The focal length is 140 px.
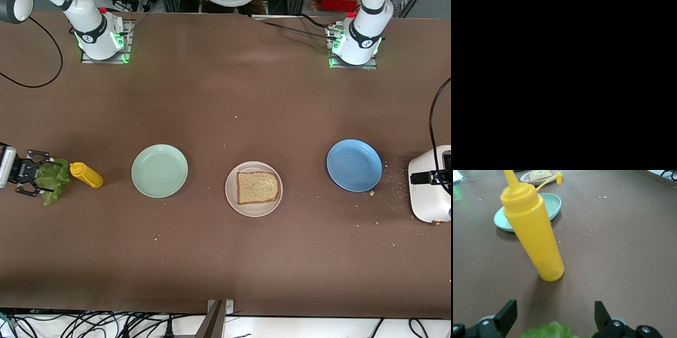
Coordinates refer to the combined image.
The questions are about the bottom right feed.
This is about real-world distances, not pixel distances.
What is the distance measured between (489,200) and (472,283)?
1.442 feet

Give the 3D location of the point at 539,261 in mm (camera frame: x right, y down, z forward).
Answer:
(-38, 10, 196)

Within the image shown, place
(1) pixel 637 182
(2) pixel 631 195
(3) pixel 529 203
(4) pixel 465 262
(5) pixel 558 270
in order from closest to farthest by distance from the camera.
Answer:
(3) pixel 529 203, (5) pixel 558 270, (4) pixel 465 262, (2) pixel 631 195, (1) pixel 637 182

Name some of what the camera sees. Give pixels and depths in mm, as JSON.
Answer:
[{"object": "plate", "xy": [524, 177], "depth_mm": 648}]

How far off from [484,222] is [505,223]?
0.101 metres

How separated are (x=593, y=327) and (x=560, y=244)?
6.90 inches

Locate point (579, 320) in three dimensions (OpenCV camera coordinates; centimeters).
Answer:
(1.8, 9.1, 18.4)

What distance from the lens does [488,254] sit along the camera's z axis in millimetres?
317

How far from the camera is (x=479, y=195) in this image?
629 millimetres

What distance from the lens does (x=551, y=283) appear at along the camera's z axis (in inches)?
9.21

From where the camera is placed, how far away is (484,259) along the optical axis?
308 millimetres

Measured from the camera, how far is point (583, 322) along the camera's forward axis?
0.599 feet

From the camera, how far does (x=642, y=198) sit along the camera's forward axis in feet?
1.241

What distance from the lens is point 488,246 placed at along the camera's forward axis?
0.339 metres

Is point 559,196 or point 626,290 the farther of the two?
point 559,196

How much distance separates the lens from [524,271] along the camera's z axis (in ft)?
0.860

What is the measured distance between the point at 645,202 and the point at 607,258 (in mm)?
229

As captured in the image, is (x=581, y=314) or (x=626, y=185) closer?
(x=581, y=314)
